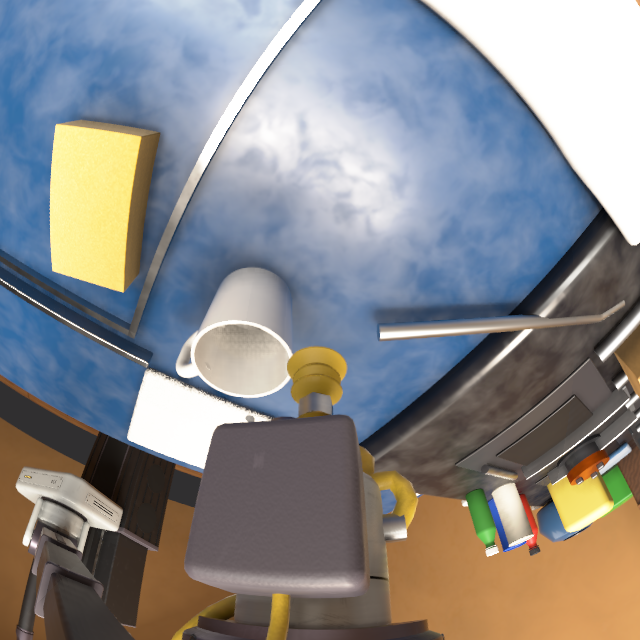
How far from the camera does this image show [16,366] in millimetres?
333

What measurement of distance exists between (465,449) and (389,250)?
1.095 feet

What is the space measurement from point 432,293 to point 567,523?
0.706 meters

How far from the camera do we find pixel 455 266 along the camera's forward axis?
0.281m

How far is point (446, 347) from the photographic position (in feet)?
1.112

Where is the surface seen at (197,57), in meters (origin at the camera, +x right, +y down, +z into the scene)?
(-0.088, -0.188, 0.168)

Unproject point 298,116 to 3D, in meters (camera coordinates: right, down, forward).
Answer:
(-0.015, -0.146, 0.202)

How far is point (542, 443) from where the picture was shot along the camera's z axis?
0.432 metres

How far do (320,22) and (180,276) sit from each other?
0.783ft

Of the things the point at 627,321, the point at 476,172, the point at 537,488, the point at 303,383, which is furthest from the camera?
the point at 537,488

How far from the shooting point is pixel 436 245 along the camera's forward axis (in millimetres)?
268

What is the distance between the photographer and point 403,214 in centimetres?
25.1

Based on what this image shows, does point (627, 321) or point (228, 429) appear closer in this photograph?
point (228, 429)

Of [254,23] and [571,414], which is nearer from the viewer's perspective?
[254,23]

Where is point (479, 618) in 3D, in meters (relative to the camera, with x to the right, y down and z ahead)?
(0.743, 1.390, 0.925)

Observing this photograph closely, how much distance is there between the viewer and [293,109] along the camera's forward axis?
19.9 cm

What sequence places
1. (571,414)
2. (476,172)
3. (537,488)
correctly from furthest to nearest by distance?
(537,488) → (571,414) → (476,172)

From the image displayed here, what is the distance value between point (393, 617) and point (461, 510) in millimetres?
783

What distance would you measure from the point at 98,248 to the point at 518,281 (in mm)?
391

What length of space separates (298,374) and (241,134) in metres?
0.184

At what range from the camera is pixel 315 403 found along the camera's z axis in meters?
0.111

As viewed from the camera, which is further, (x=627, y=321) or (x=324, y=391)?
(x=627, y=321)

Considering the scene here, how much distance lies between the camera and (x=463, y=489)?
0.522 meters
